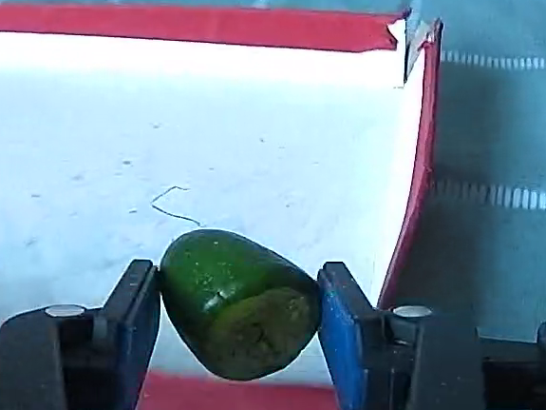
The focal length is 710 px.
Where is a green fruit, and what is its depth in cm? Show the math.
Location: (241, 304)
Edges: (196, 355), (270, 251)
Size in pixels = √((270 - 196)² + (355 - 251)²) = 128 px
True size ≈ 2.3 cm
Distance from the camera = focal length · true size / size in pixels = 710 · 2.3 / 128 = 12.8 cm
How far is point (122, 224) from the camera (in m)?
0.266
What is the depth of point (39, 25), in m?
0.360
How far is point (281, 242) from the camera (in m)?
0.250
